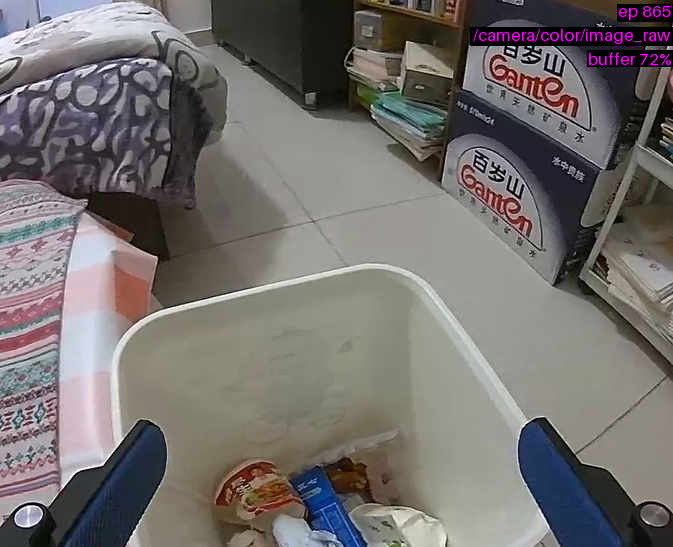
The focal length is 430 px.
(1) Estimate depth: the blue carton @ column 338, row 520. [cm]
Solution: 36.1 centimetres
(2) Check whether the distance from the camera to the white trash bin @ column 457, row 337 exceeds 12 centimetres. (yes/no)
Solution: yes
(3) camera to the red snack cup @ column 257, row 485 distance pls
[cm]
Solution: 37.0 centimetres
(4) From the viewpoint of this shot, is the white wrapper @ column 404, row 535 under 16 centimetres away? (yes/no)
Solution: no
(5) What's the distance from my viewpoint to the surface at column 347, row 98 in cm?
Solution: 130.1 centimetres
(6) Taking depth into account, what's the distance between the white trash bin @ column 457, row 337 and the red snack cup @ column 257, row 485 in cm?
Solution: 24.0 centimetres
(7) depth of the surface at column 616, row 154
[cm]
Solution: 54.6 centimetres
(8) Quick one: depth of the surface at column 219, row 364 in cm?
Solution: 31.3 centimetres
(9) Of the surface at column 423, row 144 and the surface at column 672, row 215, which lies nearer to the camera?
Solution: the surface at column 672, row 215
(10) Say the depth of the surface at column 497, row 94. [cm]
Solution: 71.7 centimetres
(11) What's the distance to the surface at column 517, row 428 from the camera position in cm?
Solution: 22.0 centimetres
